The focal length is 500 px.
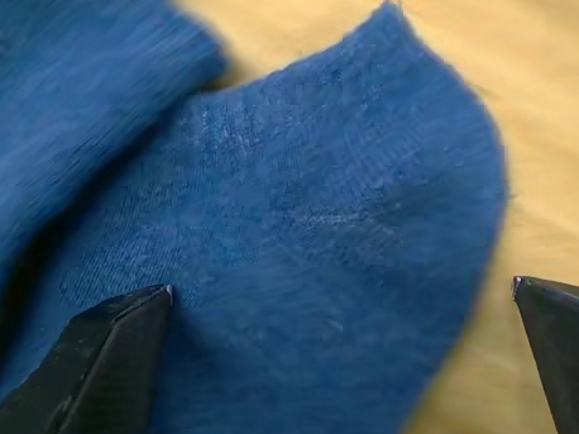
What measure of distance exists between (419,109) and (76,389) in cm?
8.6

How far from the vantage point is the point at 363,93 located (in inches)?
4.43

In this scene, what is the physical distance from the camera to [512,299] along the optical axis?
4.01 inches

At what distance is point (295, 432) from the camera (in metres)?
0.09

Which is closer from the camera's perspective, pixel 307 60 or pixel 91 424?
pixel 91 424

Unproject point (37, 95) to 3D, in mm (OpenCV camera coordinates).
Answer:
(-56, -27, 111)

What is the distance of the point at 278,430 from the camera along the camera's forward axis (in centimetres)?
9.3

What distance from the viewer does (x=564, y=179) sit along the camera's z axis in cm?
11.2

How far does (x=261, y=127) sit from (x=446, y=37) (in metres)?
0.05

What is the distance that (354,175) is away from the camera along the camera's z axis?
0.337 ft

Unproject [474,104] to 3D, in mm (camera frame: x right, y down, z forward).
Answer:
(41, -25, 110)

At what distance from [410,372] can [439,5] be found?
9.2cm

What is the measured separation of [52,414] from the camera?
2.34 inches

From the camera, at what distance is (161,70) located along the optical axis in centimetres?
11.0

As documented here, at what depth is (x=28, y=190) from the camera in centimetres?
9.8

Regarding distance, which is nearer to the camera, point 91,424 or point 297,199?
point 91,424

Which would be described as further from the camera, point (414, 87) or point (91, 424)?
point (414, 87)

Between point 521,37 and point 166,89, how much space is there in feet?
0.29

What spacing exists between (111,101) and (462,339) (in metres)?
0.09

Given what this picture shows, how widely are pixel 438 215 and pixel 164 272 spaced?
5.7 centimetres

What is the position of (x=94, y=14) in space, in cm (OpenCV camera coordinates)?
(-4.6, -4.8, 11.9)
